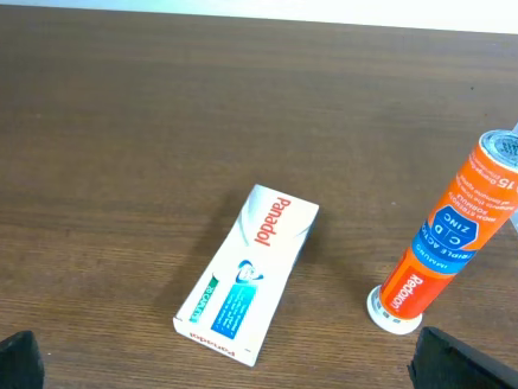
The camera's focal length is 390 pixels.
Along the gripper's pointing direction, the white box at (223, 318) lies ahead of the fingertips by 3.9 in.
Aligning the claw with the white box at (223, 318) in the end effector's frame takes 0.1 in left and 3.0 in down.
